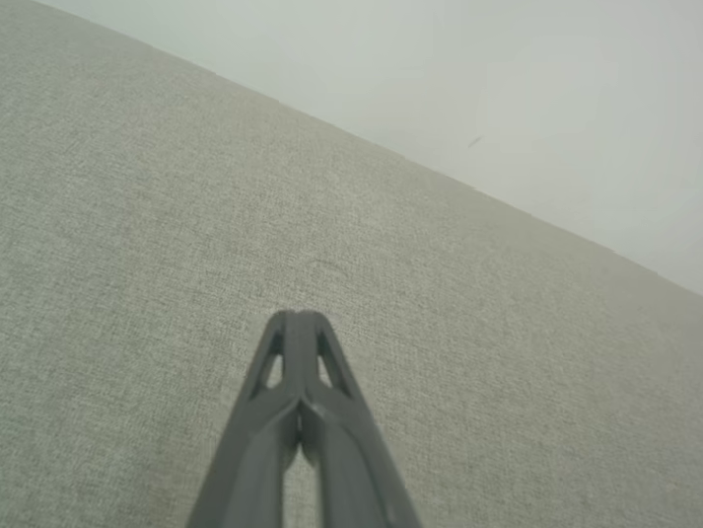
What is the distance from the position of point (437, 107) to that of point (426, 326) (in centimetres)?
45.9

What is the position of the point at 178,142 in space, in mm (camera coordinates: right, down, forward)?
(-103, -73, 285)

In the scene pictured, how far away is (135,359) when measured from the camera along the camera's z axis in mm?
170

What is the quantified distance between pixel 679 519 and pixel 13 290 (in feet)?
1.082

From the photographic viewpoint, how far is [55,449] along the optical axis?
0.450ft

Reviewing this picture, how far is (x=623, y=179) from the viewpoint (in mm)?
718

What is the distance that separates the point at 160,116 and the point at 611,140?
602 mm

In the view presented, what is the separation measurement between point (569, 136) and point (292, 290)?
57.3 centimetres

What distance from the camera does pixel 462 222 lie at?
38.7 cm

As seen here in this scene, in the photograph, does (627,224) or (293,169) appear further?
(627,224)

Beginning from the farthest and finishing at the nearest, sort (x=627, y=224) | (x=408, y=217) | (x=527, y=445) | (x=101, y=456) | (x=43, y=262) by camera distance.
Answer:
1. (x=627, y=224)
2. (x=408, y=217)
3. (x=527, y=445)
4. (x=43, y=262)
5. (x=101, y=456)

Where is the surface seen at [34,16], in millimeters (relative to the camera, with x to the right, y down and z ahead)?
(-251, -200, 363)

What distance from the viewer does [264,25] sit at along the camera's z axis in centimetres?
58.3

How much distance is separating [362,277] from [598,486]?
0.153m

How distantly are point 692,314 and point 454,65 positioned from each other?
37.4 cm

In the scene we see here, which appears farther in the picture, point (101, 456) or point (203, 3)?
point (203, 3)

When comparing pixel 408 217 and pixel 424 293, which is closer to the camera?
pixel 424 293

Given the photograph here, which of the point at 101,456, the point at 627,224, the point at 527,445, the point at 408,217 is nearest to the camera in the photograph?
the point at 101,456

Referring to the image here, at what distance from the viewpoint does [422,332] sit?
9.99 inches

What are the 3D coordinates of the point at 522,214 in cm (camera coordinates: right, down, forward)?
(15.6, -4.4, 47.7)

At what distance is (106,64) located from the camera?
0.334m

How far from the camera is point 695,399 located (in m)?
0.343

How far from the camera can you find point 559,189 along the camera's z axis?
0.722 meters
